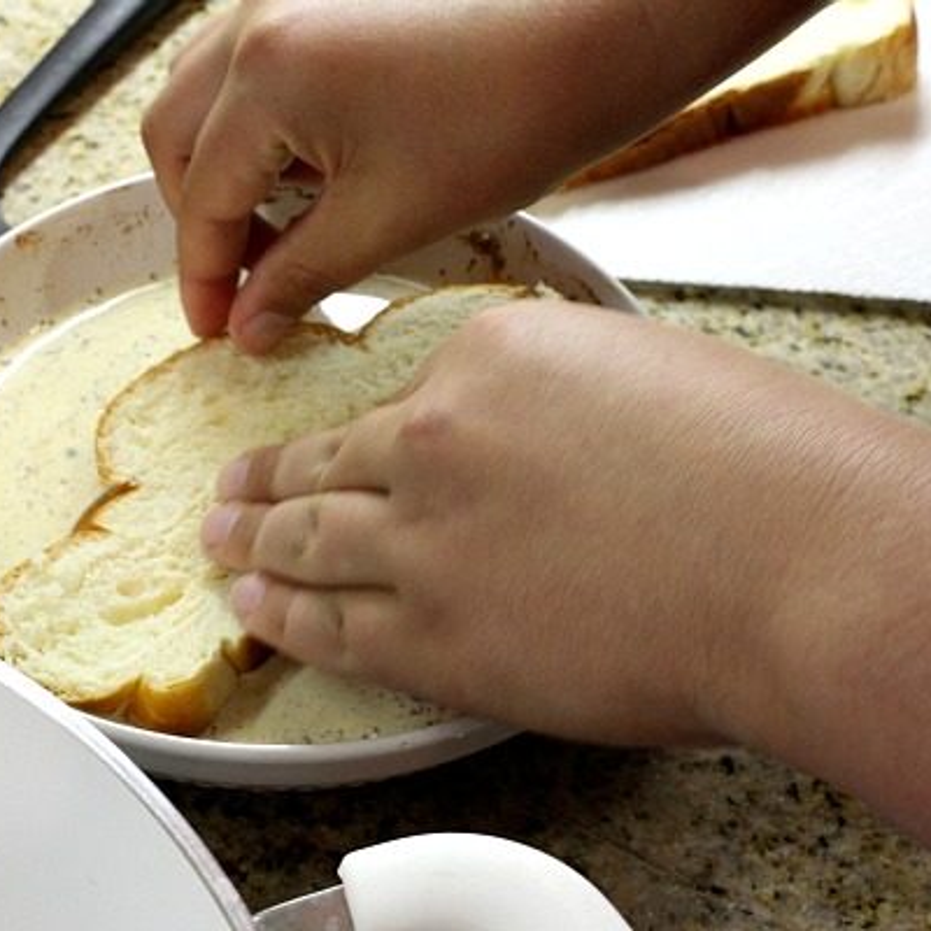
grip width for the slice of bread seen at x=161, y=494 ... 7.7 centimeters
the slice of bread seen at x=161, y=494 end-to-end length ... 16.8 centimeters
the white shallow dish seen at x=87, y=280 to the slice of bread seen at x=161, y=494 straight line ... 10.9 centimeters
